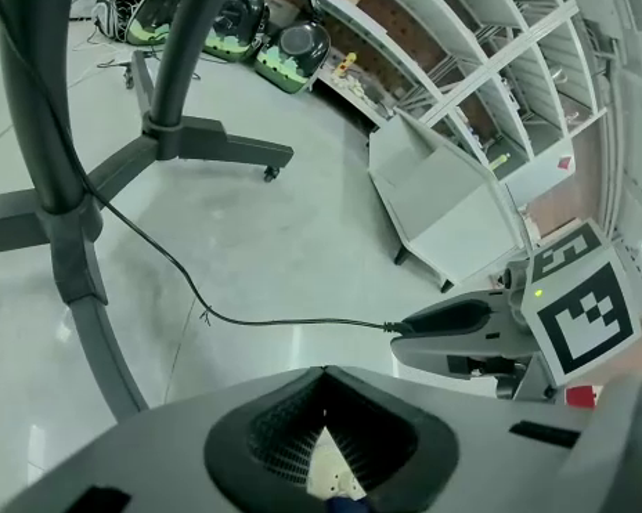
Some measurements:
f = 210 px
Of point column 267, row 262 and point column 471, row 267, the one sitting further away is point column 471, row 267.
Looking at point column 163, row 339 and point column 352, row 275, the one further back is point column 352, row 275.
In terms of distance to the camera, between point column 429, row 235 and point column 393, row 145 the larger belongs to point column 393, row 145.
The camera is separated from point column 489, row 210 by 59.2 cm.
